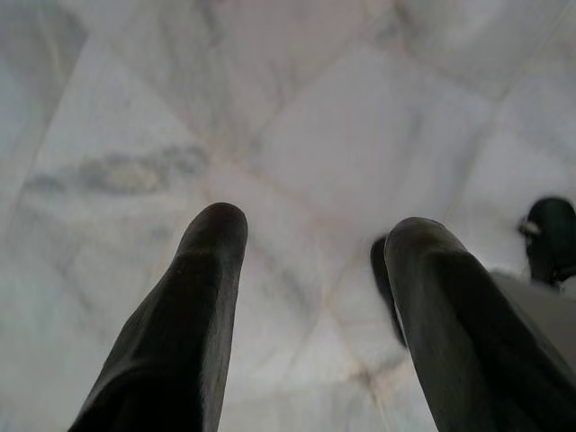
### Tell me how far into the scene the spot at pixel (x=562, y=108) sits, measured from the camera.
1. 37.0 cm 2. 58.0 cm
2. 58.0 cm

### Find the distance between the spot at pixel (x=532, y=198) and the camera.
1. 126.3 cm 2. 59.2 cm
2. 59.2 cm

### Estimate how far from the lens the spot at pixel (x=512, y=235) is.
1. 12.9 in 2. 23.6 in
2. 23.6 in

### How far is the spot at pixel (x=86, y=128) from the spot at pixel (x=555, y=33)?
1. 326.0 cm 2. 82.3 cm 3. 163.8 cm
2. 82.3 cm

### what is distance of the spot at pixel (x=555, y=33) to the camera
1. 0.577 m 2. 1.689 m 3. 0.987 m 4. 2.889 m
1. 0.577 m

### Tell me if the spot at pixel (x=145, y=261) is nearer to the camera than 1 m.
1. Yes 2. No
1. Yes

